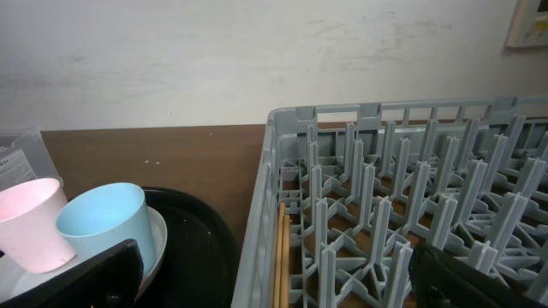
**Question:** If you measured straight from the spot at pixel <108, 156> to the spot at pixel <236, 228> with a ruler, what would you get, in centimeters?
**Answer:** 36.7 centimeters

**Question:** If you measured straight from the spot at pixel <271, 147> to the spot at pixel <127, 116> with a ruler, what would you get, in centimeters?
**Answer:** 49.9 centimeters

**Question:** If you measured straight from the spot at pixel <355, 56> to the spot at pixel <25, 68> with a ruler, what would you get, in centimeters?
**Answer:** 74.3 centimeters

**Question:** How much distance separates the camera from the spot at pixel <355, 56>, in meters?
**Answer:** 0.547 meters

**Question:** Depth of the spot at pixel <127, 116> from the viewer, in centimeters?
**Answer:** 67.0 centimeters

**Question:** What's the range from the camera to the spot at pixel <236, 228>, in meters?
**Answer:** 0.353 meters

